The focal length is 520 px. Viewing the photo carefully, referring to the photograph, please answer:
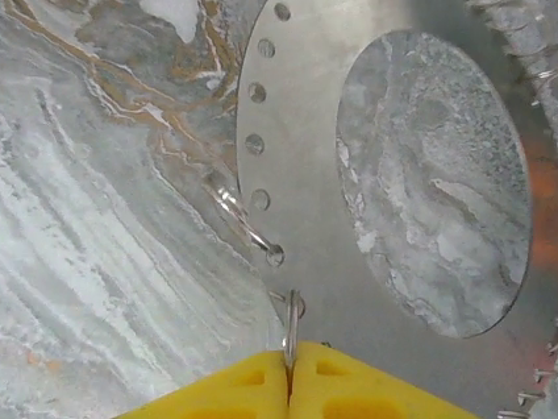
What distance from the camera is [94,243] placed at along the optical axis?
17.3cm

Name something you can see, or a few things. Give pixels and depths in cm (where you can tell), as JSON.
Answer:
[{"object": "thin wire keyring", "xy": [290, 316]}, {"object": "flat metal disc", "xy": [298, 128], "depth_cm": 17.3}]

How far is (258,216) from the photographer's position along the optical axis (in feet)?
0.559

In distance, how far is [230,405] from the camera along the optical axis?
0.241 feet

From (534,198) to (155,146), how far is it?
13.7 cm

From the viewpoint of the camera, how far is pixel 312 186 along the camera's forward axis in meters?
0.175

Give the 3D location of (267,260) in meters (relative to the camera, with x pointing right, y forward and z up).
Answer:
(-0.004, 0.173, -0.017)

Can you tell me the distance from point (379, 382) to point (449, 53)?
0.140 m

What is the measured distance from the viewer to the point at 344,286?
0.580 feet

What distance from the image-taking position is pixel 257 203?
0.170m

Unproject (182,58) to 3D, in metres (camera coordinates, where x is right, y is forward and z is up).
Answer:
(-0.033, 0.173, 0.051)

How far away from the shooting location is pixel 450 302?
0.185 meters

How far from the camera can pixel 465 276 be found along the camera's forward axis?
0.186 m

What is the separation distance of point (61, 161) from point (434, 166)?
12.9 centimetres

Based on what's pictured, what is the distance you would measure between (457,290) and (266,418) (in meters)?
0.134
